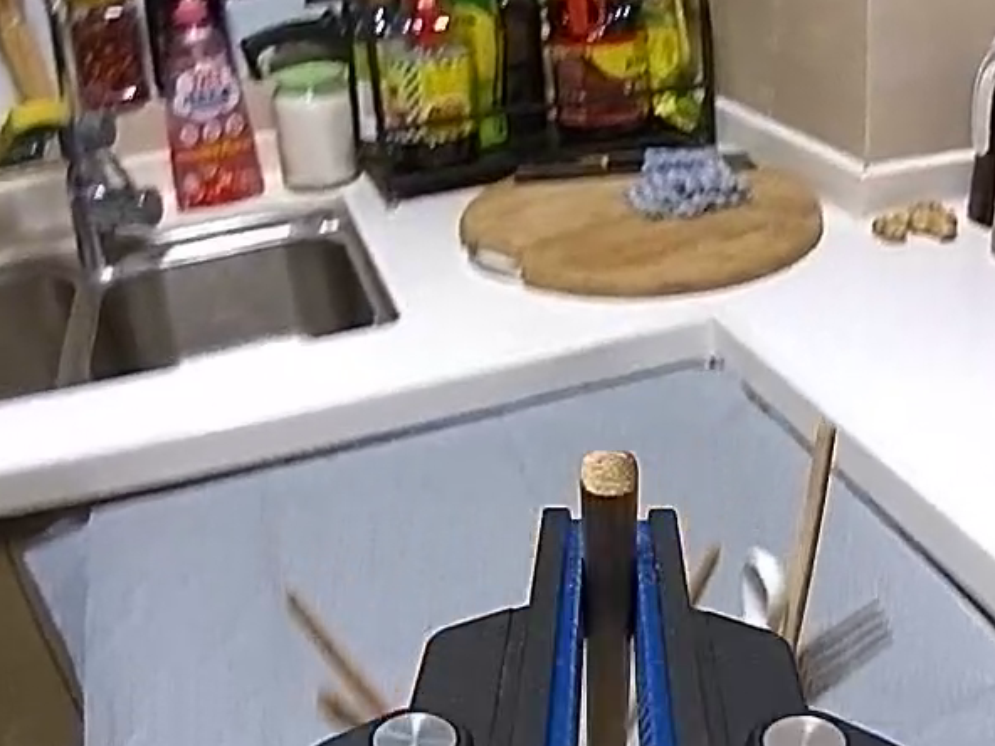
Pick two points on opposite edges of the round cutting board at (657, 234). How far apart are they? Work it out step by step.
True span ~ 33.7 cm
Edges: (463, 244), (822, 226)
Span in the image = sqrt((822 - 463)**2 + (244 - 226)**2) = 359 px
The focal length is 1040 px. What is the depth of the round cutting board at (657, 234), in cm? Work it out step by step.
Depth = focal length * true span / span in the image = 1040 * 33.7 / 359 = 97.6 cm
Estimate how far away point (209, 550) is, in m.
0.644
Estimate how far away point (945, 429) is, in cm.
66.0
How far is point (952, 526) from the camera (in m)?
0.573
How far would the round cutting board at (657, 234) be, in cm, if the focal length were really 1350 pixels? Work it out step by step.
Depth = focal length * true span / span in the image = 1350 * 33.7 / 359 = 126.7 cm
